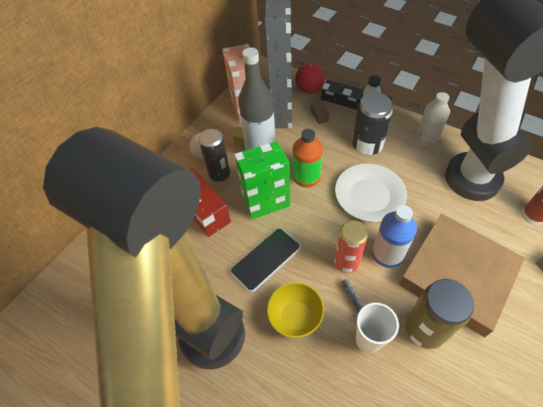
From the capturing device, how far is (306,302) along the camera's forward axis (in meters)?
0.801

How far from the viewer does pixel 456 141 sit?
1030 millimetres

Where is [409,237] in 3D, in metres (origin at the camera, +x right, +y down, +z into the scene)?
(0.261, 0.064, 0.743)

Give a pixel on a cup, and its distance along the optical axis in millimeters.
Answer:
(376, 327), 754 millimeters

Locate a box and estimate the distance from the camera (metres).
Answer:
(279, 60), 0.907 metres

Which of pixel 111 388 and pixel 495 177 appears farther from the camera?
pixel 495 177

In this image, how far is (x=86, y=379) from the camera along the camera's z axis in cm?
75.6

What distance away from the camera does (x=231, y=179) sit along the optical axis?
99.5cm

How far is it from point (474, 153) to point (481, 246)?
0.684 ft

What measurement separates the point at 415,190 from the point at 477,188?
140mm

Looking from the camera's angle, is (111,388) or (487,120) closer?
(111,388)

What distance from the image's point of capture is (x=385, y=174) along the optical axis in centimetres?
96.4

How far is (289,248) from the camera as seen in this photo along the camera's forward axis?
87.1 centimetres

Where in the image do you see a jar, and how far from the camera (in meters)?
[372, 123], 0.919 meters

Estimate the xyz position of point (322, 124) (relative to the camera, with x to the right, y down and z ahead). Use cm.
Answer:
(14.0, -21.4, 108.6)

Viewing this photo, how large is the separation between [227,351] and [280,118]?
1.953 ft

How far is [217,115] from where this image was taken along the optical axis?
3.683 ft

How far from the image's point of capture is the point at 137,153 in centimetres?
36.5

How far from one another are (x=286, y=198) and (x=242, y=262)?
0.174 metres

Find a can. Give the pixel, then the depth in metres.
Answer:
[214,154], 0.907 metres

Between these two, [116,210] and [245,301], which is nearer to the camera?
[116,210]
